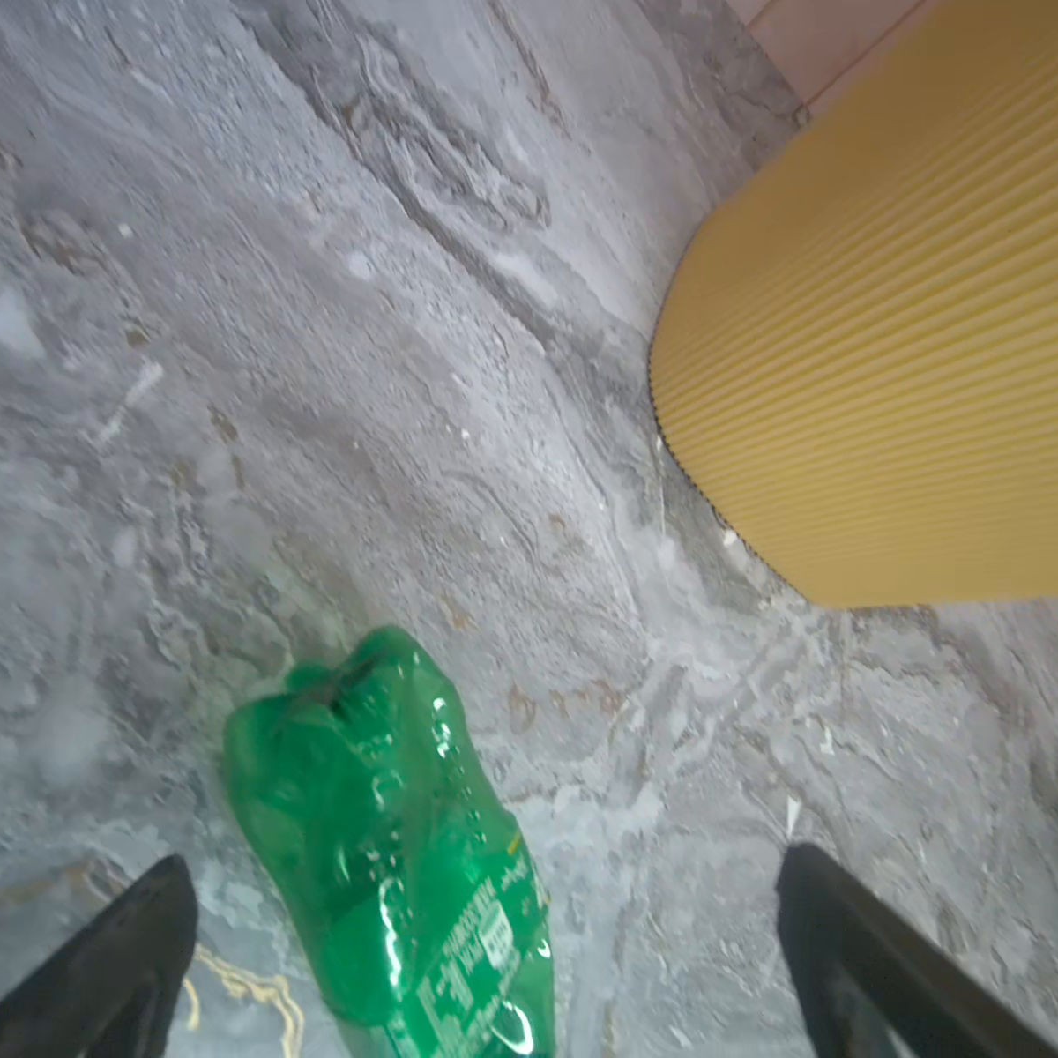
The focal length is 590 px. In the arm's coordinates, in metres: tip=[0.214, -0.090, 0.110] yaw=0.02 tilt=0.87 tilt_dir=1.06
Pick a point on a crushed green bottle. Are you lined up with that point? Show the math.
Crushed green bottle: pixel (383, 835)
Going straight down, the gripper lands at: (364, 834)
Offset right in the picture ≈ 0.005 m
Offset up in the picture ≈ 0.000 m
Picture right, in the arm's axes = (cos(yaw), sin(yaw)) = (cos(0.02), sin(0.02)) = (1.000, 0.020)
Picture up, in the arm's axes = (-sin(yaw), cos(yaw)) = (-0.020, 1.000)
Move = offset right × picture right + offset up × picture up = 0.005 × (1.000, 0.020) + 0.000 × (-0.020, 1.000) = (0.005, 0.000) m
New position = tip + move = (0.214, -0.090) + (0.005, 0.000) = (0.219, -0.090) m
Length of the move = √(0.005² + 0.000²) = 0.005 m
Lined up (within 0.02 m)? 0.005 < 0.02, so yes
